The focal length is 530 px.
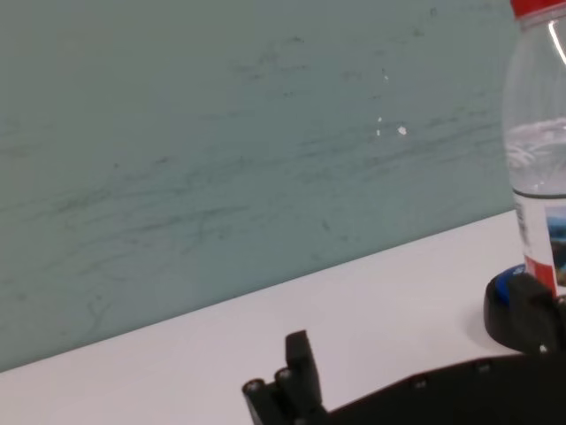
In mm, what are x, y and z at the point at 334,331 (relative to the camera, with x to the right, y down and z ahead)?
(38, 92, 447)

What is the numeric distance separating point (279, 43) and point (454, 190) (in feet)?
0.81

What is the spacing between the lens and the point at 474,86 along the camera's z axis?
56.9cm

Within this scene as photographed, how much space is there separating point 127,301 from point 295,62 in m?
0.30

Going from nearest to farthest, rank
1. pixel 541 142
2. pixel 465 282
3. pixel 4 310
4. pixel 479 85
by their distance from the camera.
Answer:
pixel 541 142, pixel 465 282, pixel 4 310, pixel 479 85

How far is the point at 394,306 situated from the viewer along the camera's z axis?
1.514ft

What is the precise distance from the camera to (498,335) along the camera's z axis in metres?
0.37

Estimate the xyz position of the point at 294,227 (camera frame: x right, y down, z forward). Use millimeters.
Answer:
(5, 5, 568)

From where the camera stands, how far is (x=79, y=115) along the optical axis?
50.2cm

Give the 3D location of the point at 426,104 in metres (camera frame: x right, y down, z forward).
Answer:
(0.145, -0.124, 0.564)

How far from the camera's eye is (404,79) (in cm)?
55.3

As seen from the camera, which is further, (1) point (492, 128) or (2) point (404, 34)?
(1) point (492, 128)

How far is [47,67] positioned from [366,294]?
358 millimetres

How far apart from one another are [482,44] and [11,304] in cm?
54.6

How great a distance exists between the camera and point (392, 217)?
0.59 m

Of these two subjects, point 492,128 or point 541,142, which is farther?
point 492,128

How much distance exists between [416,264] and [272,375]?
207 mm

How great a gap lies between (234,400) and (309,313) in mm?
127

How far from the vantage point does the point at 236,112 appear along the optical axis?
0.53m

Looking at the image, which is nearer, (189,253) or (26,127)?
(26,127)

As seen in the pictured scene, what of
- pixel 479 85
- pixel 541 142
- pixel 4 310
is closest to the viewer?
pixel 541 142

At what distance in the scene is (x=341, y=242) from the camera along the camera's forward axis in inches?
22.95

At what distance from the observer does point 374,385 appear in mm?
361
